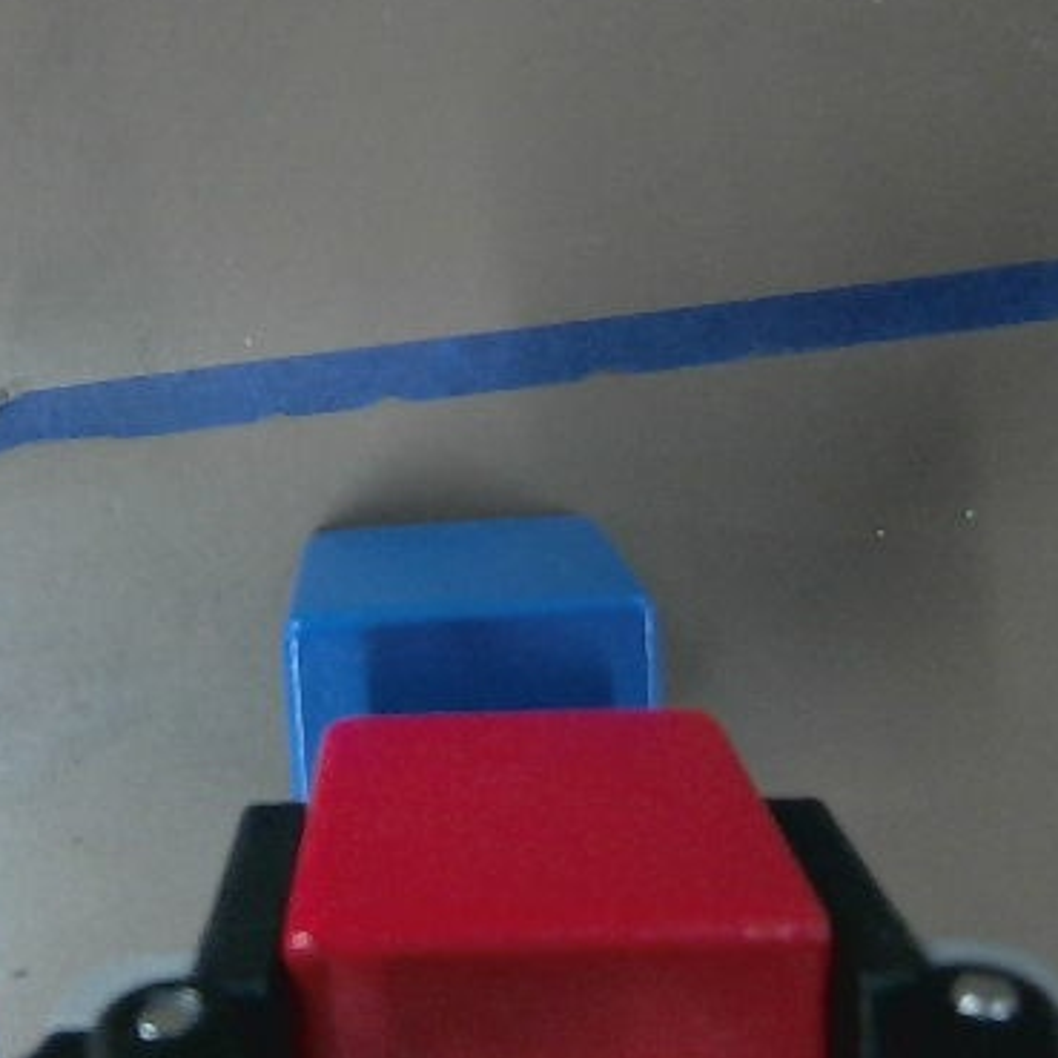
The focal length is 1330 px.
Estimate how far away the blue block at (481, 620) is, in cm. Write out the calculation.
Physical span ≈ 5.0 cm
Edges: (284, 673), (639, 579)
Span in the image = √((639 - 284)² + (673 - 579)²) = 367 px
Distance from the camera = focal length · physical span / span in the image = 1330 · 5.0 / 367 = 18.1 cm
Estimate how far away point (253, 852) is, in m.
0.142
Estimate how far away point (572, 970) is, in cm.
11.6
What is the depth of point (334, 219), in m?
0.215
